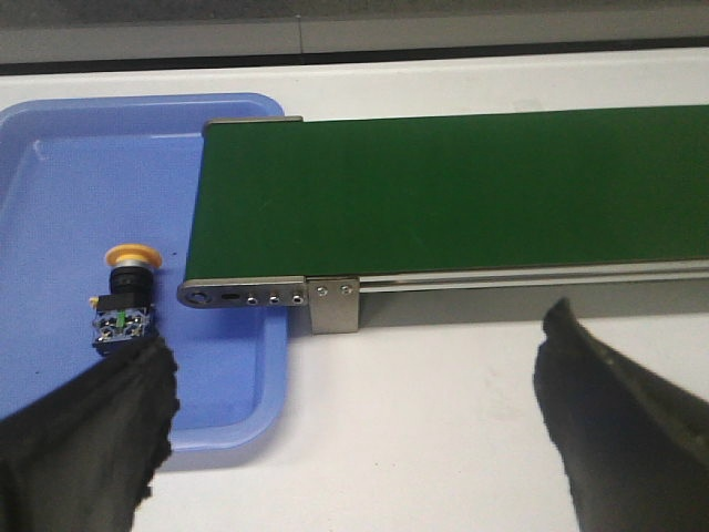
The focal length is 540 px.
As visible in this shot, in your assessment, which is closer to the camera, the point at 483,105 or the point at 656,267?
the point at 656,267

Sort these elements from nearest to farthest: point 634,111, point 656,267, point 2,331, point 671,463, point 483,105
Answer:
point 671,463 < point 656,267 < point 2,331 < point 634,111 < point 483,105

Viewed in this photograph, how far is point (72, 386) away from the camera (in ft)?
0.28

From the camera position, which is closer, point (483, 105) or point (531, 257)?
point (531, 257)

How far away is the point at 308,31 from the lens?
0.56 metres

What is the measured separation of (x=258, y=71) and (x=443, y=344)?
0.36m

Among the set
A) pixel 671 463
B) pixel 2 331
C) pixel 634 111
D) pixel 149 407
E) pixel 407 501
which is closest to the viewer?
pixel 671 463

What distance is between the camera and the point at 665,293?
415 millimetres

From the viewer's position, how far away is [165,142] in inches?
20.03

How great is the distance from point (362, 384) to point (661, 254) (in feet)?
0.70

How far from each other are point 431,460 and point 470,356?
0.257 ft

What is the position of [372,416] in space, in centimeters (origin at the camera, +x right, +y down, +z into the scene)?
(1.1, 11.5, 35.8)

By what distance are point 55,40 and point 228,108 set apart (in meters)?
0.20

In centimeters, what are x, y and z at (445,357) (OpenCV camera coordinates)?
(6.4, 8.2, 38.4)

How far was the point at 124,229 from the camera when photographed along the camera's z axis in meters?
0.45

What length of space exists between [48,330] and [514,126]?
1.249 ft

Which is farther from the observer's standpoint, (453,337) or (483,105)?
(483,105)

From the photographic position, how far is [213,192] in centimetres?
38.8

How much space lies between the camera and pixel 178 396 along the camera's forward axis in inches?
14.38

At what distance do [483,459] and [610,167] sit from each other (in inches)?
8.94

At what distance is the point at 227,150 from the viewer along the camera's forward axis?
0.41 metres

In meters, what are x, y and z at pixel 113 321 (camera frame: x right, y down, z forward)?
(-0.162, 0.054, 0.367)

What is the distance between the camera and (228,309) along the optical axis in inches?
15.93
